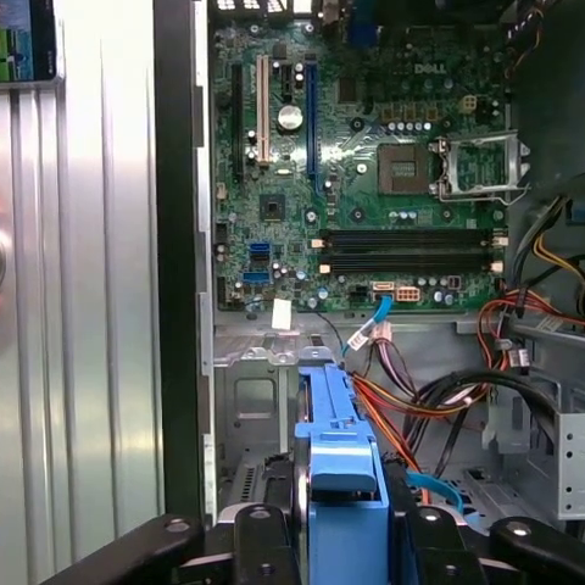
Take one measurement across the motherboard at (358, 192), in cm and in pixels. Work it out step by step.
Physical span ~ 21.5 cm
Opposite edges: (358, 307), (360, 47)
Span in the image = sqrt((360 - 358)**2 + (307 - 47)**2) = 260 px
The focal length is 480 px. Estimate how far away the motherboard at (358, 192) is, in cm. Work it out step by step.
Depth = focal length * physical span / span in the image = 480 * 21.5 / 260 = 39.7 cm
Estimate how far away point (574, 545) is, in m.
0.099
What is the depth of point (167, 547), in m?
0.097
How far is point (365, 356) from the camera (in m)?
0.413
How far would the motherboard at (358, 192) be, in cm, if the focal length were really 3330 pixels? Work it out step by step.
Depth = focal length * physical span / span in the image = 3330 * 21.5 / 260 = 275.4 cm
